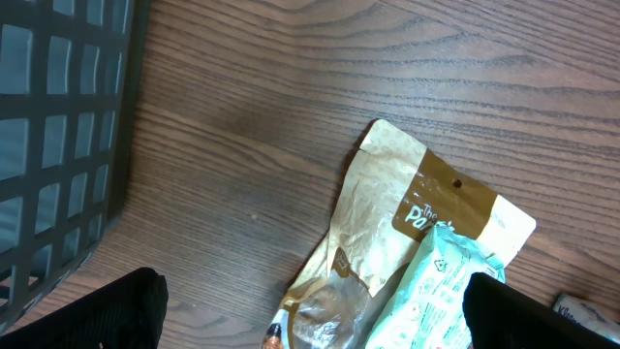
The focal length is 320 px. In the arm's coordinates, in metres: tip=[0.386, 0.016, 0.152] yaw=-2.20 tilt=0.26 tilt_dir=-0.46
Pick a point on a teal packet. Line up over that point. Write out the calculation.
Teal packet: at (420, 321)
Where the gripper would land: (318, 179)
Error right in the picture ≈ 0.072 m
Error up in the picture ≈ -0.086 m
Picture right, in the arm's axes = (cos(yaw), sin(yaw)) = (cos(-2.20), sin(-2.20)) = (-0.589, -0.808)
Picture up, in the arm's axes = (-sin(yaw), cos(yaw)) = (0.808, -0.589)
Move = error right · picture right + error up · picture up = 0.072 · (-0.589, -0.808) + (-0.086) · (0.808, -0.589) = (-0.112, -0.008) m
Goal = tip + move = (0.386, 0.016) + (-0.112, -0.008) = (0.274, 0.008) m
Length of the move = √((-0.112)² + (-0.008)²) = 0.112 m
Lined up before the move (within 0.02 m)? 0.112 ≥ 0.02, so no
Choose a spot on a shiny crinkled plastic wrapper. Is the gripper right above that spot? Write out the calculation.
Shiny crinkled plastic wrapper: at (405, 193)
Where the gripper would land: (318, 179)
Error right in the picture ≈ 0.061 m
Error up in the picture ≈ -0.002 m
Picture right, in the arm's axes = (cos(yaw), sin(yaw)) = (cos(-2.20), sin(-2.20)) = (-0.589, -0.808)
Picture up, in the arm's axes = (-sin(yaw), cos(yaw)) = (0.808, -0.589)
Move = error right · picture right + error up · picture up = 0.061 · (-0.589, -0.808) + (-0.002) · (0.808, -0.589) = (-0.038, -0.048) m
Goal = tip + move = (0.386, 0.016) + (-0.038, -0.048) = (0.348, -0.032) m
Length of the move = √((-0.038)² + (-0.048)²) = 0.061 m
Lined up (within 0.02 m)? 0.061 ≥ 0.02, so no
